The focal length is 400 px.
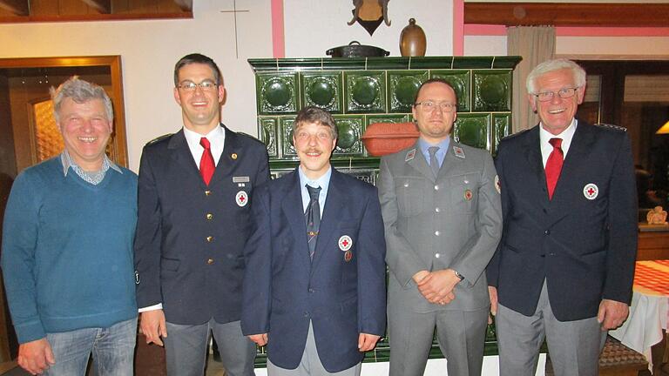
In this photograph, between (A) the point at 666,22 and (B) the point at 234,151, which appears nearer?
(B) the point at 234,151

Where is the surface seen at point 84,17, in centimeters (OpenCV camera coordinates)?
(-219, -149, 351)

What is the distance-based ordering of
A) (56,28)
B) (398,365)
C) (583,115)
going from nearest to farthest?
(398,365) < (56,28) < (583,115)

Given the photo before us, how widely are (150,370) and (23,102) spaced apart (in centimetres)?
266

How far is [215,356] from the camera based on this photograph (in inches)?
133

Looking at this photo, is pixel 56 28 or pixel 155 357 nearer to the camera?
pixel 155 357

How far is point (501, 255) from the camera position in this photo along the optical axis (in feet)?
6.17

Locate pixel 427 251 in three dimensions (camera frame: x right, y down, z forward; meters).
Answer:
(0.42, 0.29, 1.82)

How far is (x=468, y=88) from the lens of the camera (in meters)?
2.94

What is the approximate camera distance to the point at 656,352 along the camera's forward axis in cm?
253

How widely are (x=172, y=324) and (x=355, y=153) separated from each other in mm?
1773

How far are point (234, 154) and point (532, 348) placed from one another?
159cm

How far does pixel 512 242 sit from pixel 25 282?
6.53 ft

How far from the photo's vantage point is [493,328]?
9.21 ft

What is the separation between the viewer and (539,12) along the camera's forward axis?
13.0 ft

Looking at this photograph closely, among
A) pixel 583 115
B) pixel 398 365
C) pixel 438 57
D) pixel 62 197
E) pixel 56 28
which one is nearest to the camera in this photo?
pixel 62 197

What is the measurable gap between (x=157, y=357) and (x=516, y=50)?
420 cm

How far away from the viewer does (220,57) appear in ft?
11.7

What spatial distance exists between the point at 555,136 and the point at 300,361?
4.82 feet

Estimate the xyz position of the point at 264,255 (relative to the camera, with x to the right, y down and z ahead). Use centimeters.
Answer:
(-27, 26, 155)

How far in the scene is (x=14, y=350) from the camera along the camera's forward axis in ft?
11.6

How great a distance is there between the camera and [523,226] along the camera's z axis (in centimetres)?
178
